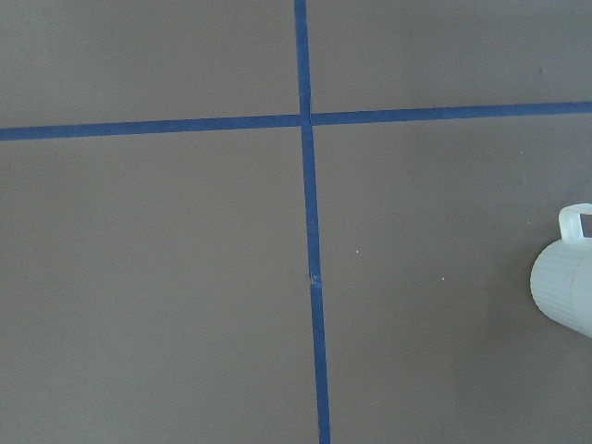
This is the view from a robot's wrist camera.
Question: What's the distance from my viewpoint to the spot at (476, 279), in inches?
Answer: Close to 14.7in.

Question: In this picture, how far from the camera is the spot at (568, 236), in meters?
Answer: It's roughly 0.366m from the lens.

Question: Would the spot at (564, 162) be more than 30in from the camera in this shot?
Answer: No.

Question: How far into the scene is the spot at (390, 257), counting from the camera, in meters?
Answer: 0.369m or so.

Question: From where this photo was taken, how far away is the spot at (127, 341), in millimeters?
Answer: The depth is 357mm.

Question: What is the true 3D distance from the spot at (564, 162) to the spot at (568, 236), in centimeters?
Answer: Looks like 6.5cm.

